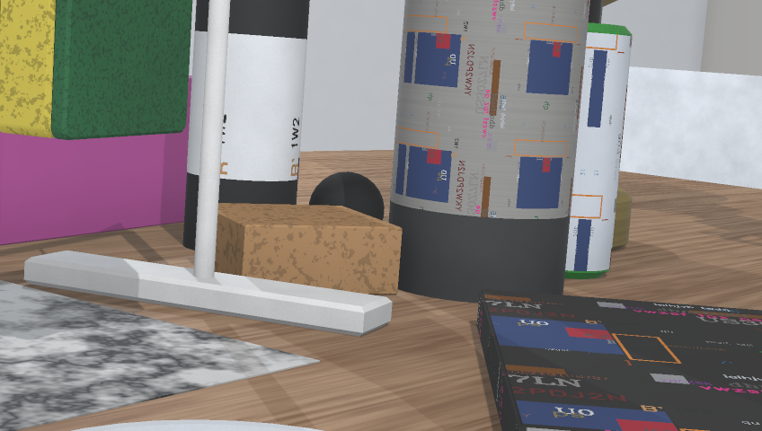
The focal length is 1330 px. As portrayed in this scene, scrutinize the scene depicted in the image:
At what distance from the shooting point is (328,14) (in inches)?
151.04

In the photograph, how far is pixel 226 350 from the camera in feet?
1.57

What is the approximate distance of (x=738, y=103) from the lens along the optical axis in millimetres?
1691

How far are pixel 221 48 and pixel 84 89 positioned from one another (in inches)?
5.14

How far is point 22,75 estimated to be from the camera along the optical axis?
420 mm

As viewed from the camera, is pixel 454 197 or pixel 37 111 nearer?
pixel 37 111

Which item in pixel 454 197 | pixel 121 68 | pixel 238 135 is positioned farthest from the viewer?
pixel 238 135

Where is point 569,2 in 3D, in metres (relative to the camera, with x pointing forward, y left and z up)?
(0.607, -0.086, 0.097)

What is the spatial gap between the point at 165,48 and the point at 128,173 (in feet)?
0.99

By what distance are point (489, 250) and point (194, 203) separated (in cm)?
17.6

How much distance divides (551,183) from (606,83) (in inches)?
3.79

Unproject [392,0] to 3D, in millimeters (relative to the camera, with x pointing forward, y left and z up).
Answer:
(3915, -33, 633)

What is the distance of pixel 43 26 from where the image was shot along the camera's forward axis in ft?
1.36

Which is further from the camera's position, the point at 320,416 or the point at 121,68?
the point at 121,68

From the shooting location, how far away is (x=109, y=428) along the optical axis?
0.871 ft

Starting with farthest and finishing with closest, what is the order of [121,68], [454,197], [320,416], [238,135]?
1. [238,135]
2. [454,197]
3. [121,68]
4. [320,416]

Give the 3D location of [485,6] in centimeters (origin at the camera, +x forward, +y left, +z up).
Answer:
(59.6, -4.7, 9.4)

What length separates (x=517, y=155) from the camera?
23.83 inches

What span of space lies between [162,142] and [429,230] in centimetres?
22.7

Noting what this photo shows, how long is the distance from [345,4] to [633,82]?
7.244 ft

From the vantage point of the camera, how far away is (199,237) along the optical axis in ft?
1.82

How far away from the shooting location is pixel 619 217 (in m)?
0.81
